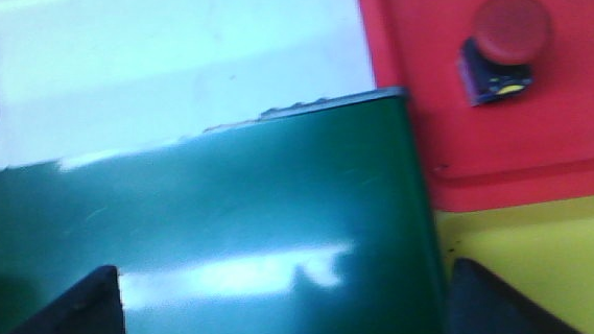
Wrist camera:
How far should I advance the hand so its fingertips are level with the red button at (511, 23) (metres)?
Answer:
approx. 0.171 m
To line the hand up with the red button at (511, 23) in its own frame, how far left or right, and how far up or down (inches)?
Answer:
right 4.3 in, then up 1.8 in
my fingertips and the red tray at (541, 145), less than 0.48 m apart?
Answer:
yes
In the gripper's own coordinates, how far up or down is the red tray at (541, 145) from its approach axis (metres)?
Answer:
down 0.031 m
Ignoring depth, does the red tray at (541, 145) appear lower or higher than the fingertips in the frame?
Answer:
higher
